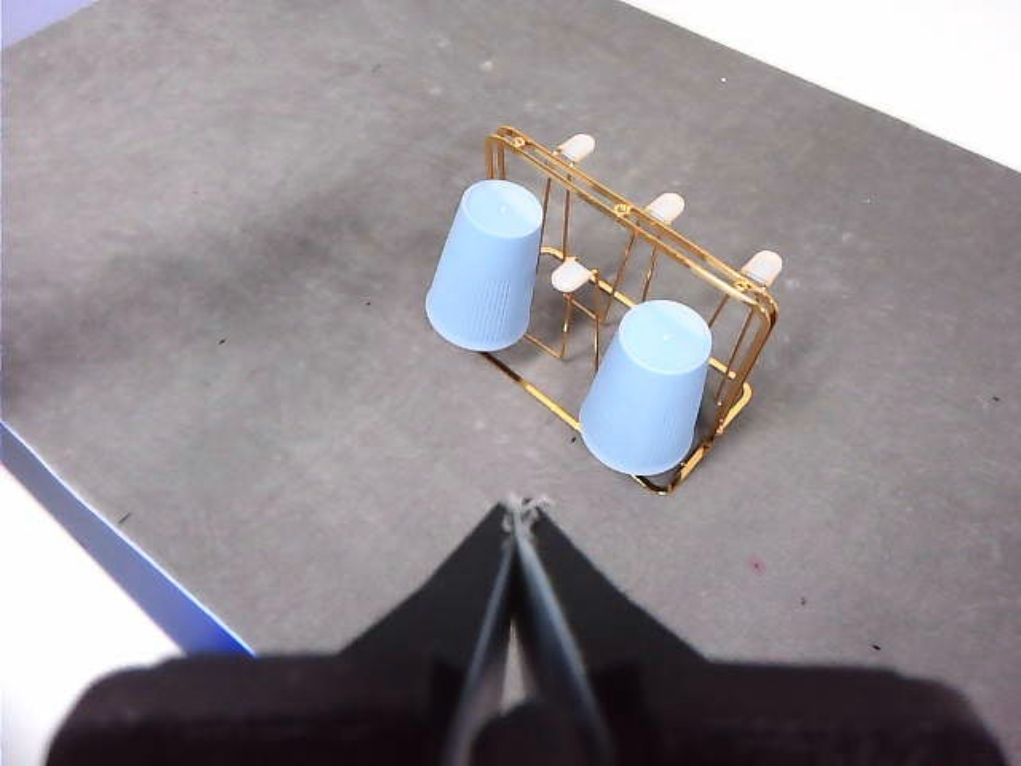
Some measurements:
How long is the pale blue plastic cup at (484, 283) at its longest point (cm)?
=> approximately 11.8 cm
